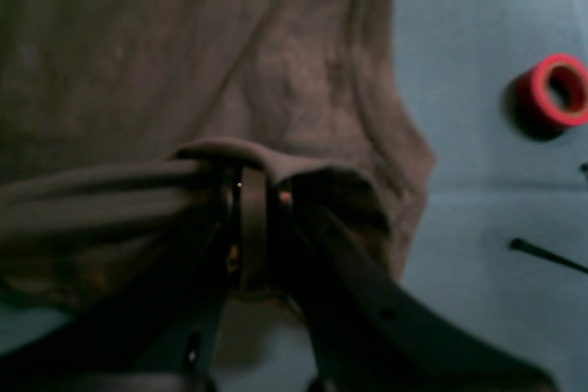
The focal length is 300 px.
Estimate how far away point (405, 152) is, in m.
0.184
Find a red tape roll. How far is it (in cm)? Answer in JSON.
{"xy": [560, 68], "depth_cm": 18.8}
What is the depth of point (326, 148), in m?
0.181
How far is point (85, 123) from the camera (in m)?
0.185
